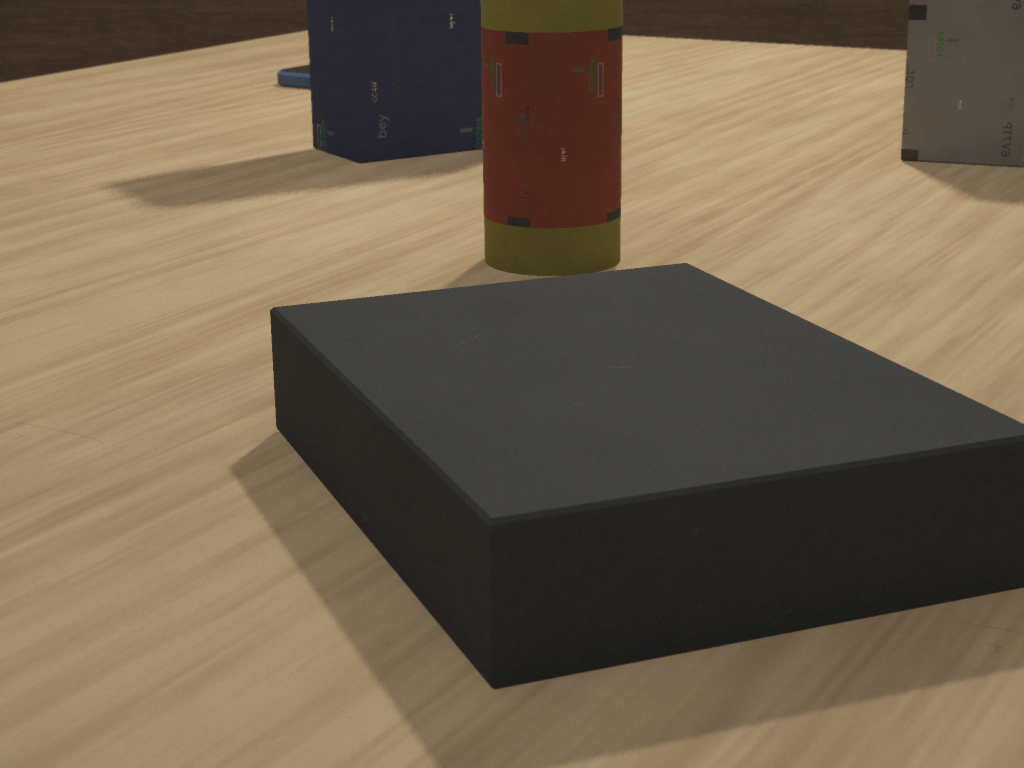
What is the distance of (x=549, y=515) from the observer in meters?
0.278

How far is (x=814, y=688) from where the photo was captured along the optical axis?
0.283 meters

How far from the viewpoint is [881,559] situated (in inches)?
11.99

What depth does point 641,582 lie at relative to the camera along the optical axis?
11.32 inches

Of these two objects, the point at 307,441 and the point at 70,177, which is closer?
the point at 307,441

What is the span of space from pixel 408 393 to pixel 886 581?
9.5 cm

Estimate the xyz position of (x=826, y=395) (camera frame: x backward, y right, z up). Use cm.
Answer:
(-33.2, 5.9, -0.2)

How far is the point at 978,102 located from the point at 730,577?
45.7 cm

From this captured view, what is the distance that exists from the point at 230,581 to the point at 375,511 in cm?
3.0

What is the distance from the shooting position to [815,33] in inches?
126.42

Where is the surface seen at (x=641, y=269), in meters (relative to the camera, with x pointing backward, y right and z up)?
(-0.427, 0.031, 0.028)

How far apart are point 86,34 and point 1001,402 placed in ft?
9.712

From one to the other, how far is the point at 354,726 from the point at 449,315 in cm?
13.5

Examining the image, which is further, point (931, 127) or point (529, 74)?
point (931, 127)

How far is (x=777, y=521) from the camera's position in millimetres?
294

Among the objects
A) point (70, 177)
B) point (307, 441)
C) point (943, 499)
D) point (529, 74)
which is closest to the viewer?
point (943, 499)

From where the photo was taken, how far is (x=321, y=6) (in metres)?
0.731

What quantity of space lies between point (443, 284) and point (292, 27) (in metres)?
2.742

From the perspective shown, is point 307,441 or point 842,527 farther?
point 307,441

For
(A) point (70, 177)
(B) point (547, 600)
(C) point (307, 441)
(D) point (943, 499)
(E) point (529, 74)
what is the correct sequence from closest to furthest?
(B) point (547, 600), (D) point (943, 499), (C) point (307, 441), (E) point (529, 74), (A) point (70, 177)

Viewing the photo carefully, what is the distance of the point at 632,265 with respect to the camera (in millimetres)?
555

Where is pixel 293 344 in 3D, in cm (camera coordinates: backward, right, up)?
(-38.1, -4.7, 0.9)

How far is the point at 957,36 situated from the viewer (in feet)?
2.287
